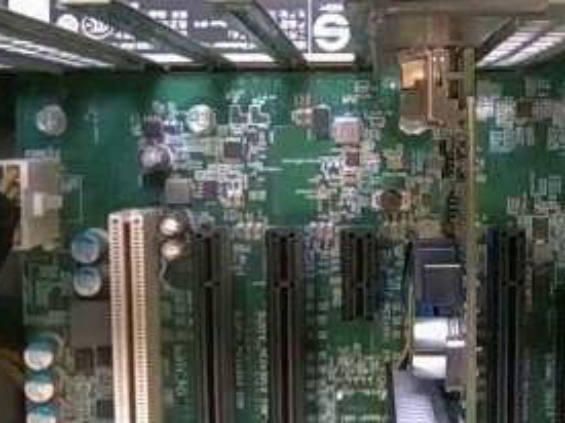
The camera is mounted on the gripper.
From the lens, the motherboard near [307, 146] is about 224 mm away.
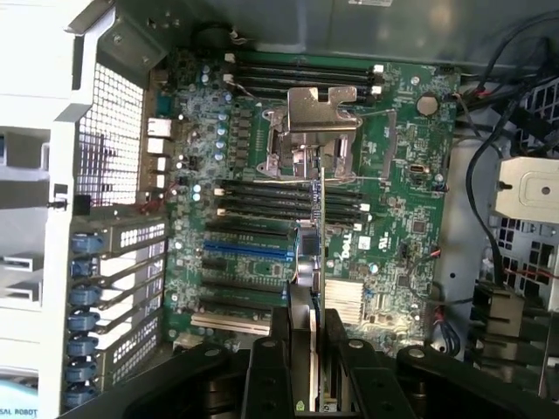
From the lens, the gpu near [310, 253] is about 145 mm away.
